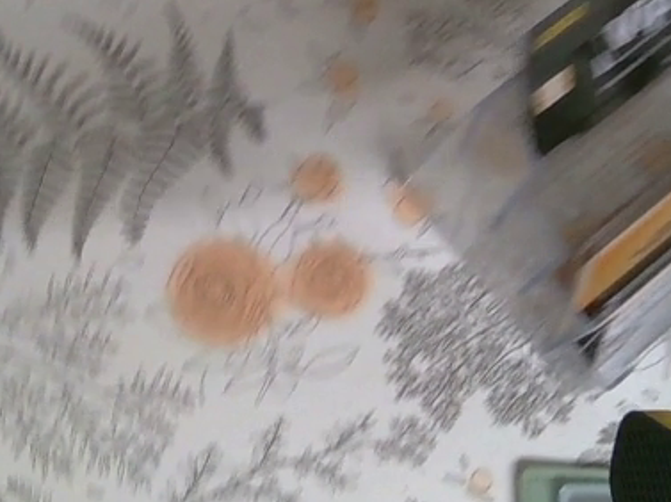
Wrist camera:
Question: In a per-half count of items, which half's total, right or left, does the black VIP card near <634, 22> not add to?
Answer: left

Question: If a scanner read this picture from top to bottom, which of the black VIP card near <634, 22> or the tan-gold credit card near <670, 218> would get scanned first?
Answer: the black VIP card

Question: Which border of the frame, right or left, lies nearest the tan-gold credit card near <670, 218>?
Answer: right

